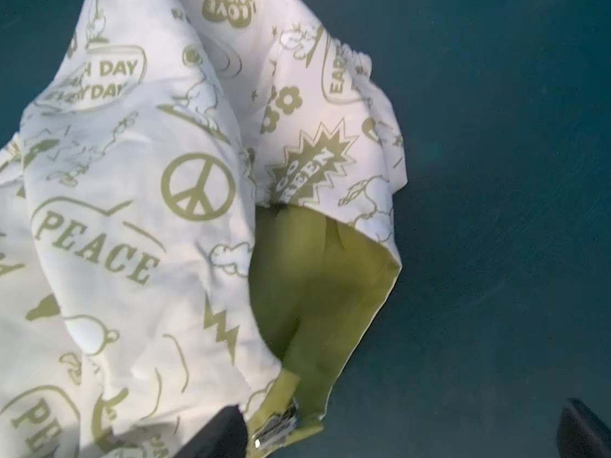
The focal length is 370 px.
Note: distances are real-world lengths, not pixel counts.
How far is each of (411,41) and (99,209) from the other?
0.229m

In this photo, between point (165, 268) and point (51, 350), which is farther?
point (51, 350)

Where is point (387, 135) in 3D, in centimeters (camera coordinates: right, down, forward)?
(5.6, -6.0, 24.0)

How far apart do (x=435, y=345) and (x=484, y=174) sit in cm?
11.1

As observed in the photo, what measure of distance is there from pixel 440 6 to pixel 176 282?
0.266 m

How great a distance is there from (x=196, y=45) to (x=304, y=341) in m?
0.167

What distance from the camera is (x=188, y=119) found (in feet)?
0.635

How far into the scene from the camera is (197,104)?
19.9 cm

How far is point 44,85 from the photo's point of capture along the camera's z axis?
332 mm

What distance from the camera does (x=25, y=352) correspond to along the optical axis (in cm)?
20.7

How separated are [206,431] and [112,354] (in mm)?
98

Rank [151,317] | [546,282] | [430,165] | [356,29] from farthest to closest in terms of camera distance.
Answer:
[356,29], [430,165], [546,282], [151,317]

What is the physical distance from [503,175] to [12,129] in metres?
0.357

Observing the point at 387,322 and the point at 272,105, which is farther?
the point at 272,105

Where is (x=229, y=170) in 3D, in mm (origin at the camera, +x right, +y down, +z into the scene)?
(-34, -27, 190)

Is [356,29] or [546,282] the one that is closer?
[546,282]

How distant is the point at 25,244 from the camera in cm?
21.8

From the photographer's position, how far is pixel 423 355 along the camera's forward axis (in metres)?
0.210

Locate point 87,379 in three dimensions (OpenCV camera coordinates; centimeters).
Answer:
(-9.7, 6.6, 20.5)

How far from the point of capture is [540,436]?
0.596 ft

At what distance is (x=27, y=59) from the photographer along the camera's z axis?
1.129 ft

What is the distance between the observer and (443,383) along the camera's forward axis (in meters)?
0.203

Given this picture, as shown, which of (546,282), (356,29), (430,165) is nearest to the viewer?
(546,282)
